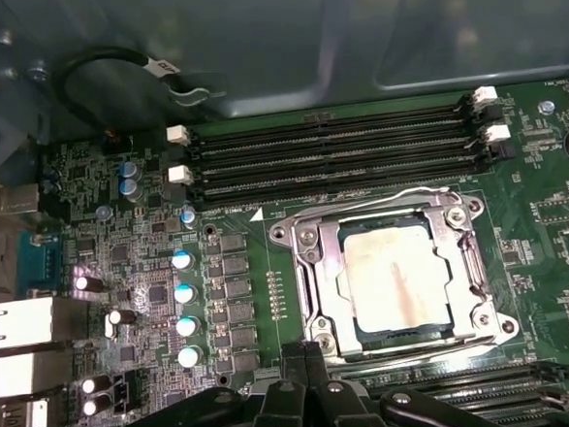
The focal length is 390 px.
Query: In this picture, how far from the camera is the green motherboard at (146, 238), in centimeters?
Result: 18.0 cm
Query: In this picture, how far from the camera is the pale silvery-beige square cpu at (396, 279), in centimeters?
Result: 16.7 cm
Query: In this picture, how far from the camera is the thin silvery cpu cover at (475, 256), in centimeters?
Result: 17.2 cm
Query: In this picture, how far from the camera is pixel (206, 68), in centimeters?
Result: 16.3 cm
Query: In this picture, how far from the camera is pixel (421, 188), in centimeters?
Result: 18.4 cm
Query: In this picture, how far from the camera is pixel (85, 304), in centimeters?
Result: 16.9 cm
